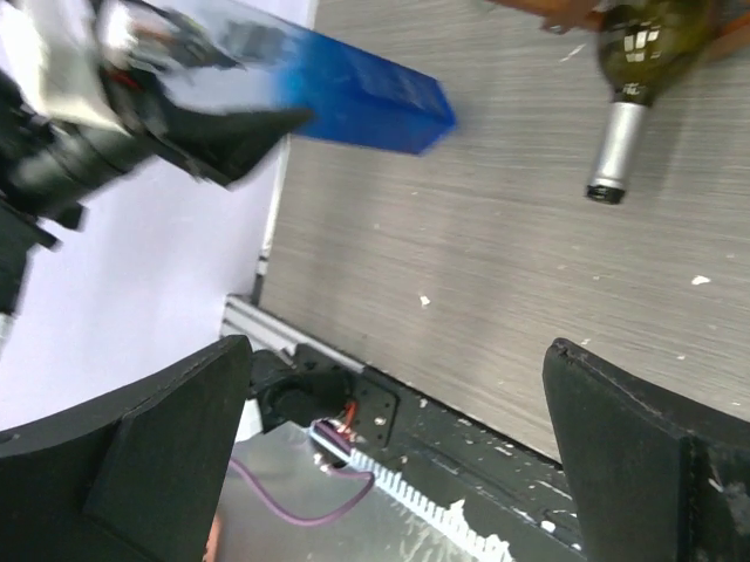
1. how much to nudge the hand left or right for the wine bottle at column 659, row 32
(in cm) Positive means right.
17.3
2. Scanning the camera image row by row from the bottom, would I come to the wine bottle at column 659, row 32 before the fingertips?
no
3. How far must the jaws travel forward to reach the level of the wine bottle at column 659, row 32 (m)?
0.259
